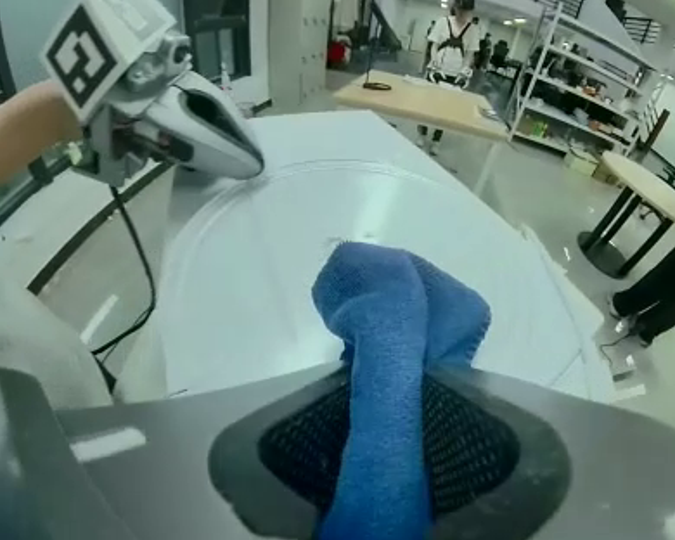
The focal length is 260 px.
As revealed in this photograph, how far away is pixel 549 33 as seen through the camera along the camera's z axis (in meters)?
1.581

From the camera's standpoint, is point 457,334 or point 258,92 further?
point 258,92

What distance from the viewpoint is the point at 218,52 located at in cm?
235.8

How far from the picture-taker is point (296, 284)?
163 mm

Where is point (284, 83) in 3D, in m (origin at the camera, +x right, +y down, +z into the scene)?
(-0.743, -2.209, 2.736)

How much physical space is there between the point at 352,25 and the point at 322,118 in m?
4.834

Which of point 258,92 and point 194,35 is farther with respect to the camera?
point 258,92

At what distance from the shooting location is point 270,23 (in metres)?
2.213

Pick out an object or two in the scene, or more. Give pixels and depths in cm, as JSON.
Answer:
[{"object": "blue cloth", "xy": [400, 300], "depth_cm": 9.5}]

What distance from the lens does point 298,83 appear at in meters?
2.692

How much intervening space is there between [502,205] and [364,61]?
4.225 metres

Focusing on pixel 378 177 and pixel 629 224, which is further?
pixel 629 224

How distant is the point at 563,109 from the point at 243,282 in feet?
15.543

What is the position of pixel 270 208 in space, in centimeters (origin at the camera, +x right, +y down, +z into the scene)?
(-5.3, -4.7, 20.2)

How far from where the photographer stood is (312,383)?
0.290 feet

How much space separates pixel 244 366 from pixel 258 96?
3.536 meters

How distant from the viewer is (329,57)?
3.441 metres

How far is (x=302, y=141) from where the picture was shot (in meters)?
0.287
